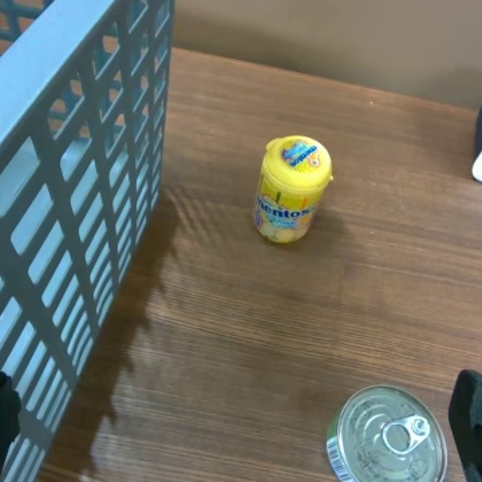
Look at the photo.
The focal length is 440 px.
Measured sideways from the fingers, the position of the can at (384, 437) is 10 cm right.
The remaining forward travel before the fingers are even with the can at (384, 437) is 14 cm.
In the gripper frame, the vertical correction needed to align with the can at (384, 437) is 18 cm down.
